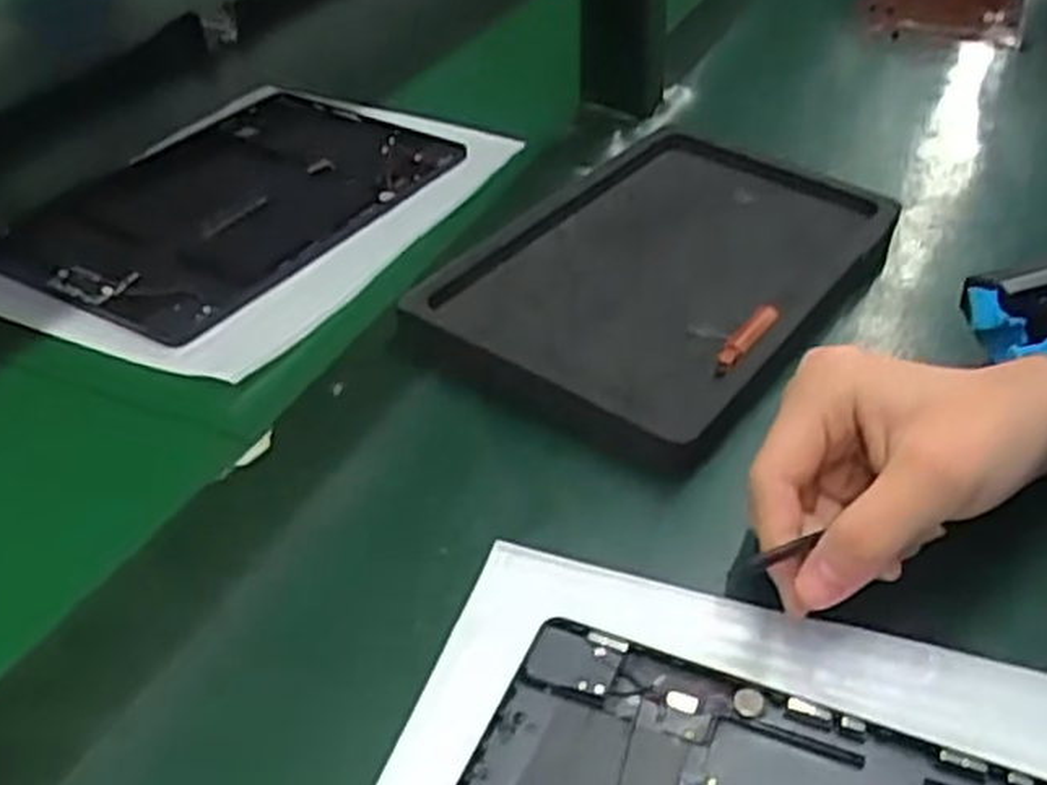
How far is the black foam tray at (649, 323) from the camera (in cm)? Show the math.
Endpoints: (400, 310), (898, 205)
Real size ≈ 25.8 cm
Size in pixels = sqrt((898 - 400)^2 + (310 - 205)^2) = 509 px
Focal length ≈ 1020 px
Distance from the camera = focal length * real size / size in pixels = 1020 * 25.8 / 509 = 51.7 cm
